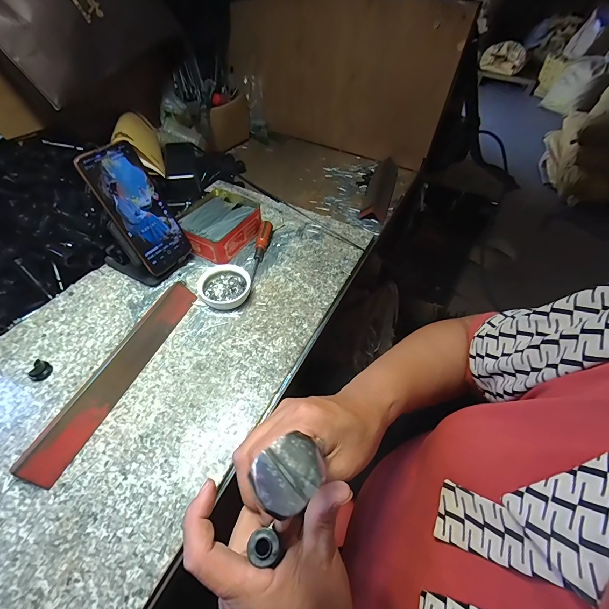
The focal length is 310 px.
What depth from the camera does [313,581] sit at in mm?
184

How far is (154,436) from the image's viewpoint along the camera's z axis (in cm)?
33.8

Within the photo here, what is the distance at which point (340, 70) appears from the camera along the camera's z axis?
761 mm

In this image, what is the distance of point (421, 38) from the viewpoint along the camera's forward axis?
614 mm

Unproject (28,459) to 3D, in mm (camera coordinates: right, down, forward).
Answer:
(-263, 148, 299)

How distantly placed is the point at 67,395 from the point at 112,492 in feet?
0.431

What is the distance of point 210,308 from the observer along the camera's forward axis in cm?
44.8

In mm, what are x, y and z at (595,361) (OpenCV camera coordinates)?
(190, 37, 205)

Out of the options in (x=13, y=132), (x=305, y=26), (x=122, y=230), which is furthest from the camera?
(x=305, y=26)

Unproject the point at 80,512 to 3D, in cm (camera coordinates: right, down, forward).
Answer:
(-21.0, 19.5, 29.4)

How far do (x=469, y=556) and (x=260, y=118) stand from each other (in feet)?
3.181

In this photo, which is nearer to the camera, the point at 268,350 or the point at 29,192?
the point at 268,350

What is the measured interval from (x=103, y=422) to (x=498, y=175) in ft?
2.735

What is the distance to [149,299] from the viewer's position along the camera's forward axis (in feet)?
1.503

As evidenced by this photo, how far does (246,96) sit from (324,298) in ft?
2.207

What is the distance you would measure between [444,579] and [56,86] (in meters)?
0.751

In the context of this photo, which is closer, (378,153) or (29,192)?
(29,192)

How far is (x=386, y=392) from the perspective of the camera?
26.9 cm

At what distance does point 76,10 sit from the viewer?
0.469m

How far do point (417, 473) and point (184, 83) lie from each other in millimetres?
835

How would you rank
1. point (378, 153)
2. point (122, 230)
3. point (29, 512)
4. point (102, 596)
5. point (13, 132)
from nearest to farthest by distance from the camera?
point (102, 596) → point (29, 512) → point (122, 230) → point (13, 132) → point (378, 153)

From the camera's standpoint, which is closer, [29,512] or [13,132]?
[29,512]

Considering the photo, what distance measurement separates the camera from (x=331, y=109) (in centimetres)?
85.7
